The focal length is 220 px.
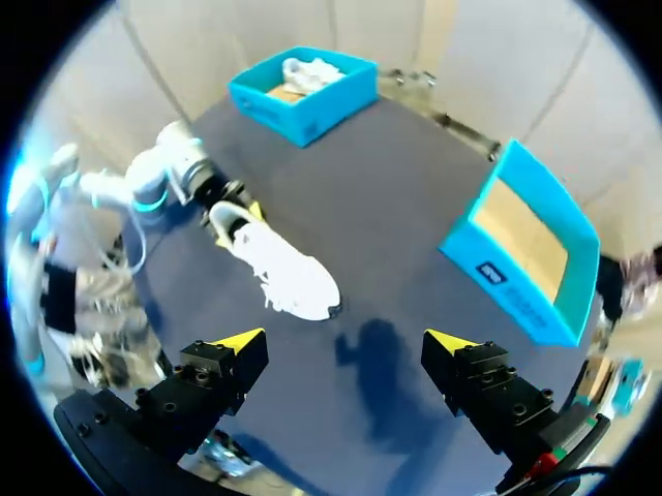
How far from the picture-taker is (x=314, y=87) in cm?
51.2

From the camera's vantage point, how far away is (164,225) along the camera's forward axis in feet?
1.570

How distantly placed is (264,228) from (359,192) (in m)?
0.222

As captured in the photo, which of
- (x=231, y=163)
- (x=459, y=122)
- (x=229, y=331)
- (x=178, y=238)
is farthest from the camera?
(x=459, y=122)

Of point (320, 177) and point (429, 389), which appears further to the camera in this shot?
point (320, 177)

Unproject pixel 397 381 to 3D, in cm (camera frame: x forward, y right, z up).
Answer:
(35.3, 9.8, -24.1)

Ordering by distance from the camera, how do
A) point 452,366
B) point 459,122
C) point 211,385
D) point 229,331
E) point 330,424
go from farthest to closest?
point 459,122
point 229,331
point 330,424
point 452,366
point 211,385

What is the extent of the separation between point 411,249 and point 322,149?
329 millimetres

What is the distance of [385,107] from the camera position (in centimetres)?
54.6

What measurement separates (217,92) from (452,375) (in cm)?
194.9

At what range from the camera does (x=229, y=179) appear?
500mm

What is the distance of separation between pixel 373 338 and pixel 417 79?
8.565 ft

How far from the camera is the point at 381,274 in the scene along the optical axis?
0.412 metres

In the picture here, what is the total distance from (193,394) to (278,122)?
586 millimetres

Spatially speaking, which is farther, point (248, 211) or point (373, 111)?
point (373, 111)

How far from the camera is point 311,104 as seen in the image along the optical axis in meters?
0.409

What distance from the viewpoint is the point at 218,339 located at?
388 millimetres

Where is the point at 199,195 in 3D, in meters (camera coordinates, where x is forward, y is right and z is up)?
(0.342, -0.284, 0.113)

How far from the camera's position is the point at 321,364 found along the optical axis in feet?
1.213

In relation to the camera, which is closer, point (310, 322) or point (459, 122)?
point (310, 322)

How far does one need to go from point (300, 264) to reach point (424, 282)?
0.236 meters

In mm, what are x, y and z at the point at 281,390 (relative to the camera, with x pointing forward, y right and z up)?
(357, -126, -269)

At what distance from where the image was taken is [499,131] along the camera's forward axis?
1.195 metres
